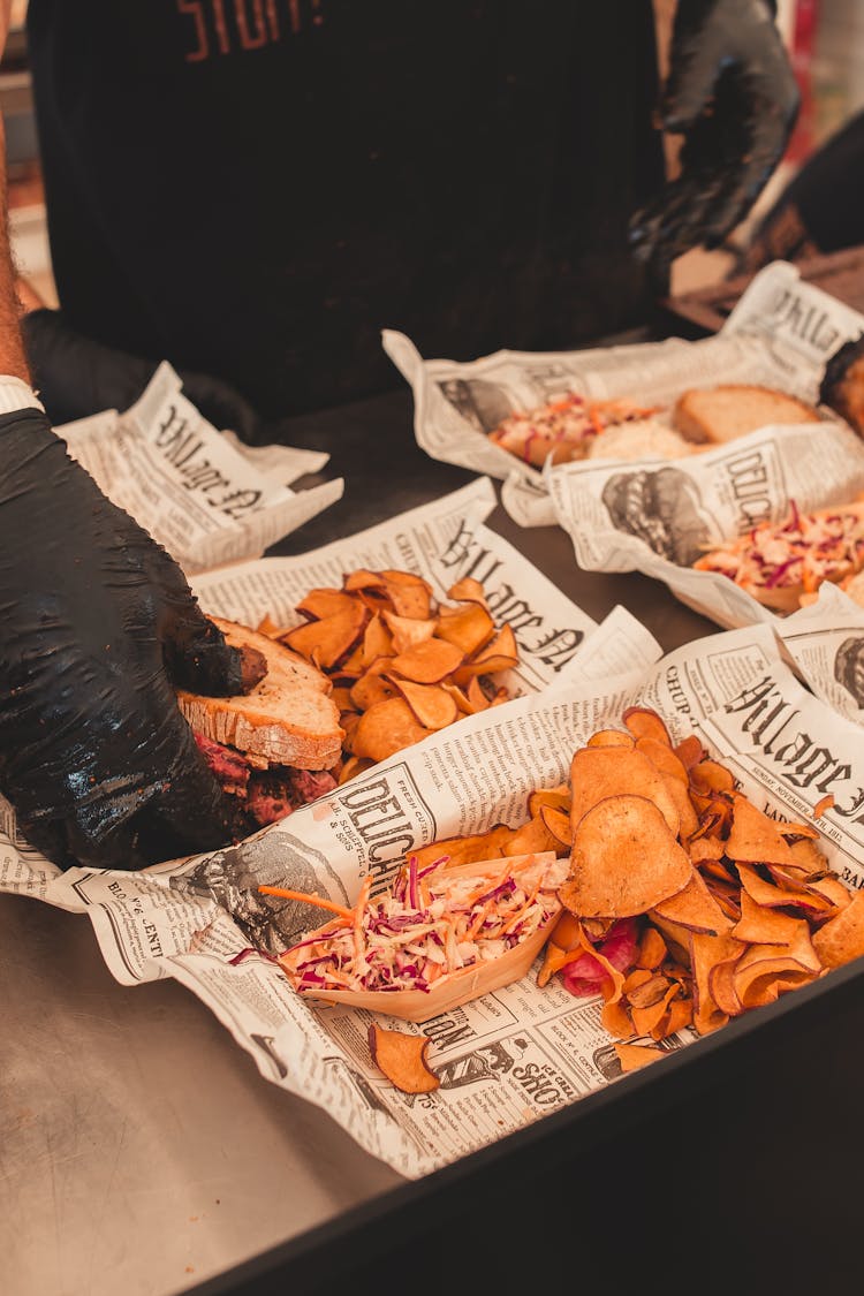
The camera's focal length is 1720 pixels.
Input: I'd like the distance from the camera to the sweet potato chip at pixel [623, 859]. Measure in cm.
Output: 68.2 cm
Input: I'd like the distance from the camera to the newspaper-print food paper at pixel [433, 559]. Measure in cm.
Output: 90.2 cm
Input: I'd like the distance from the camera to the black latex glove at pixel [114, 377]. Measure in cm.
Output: 100.2 cm
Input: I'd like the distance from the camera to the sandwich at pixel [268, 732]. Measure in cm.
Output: 73.8 cm
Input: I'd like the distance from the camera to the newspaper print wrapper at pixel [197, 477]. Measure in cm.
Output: 94.9 cm
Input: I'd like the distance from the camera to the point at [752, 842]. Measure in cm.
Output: 70.1 cm
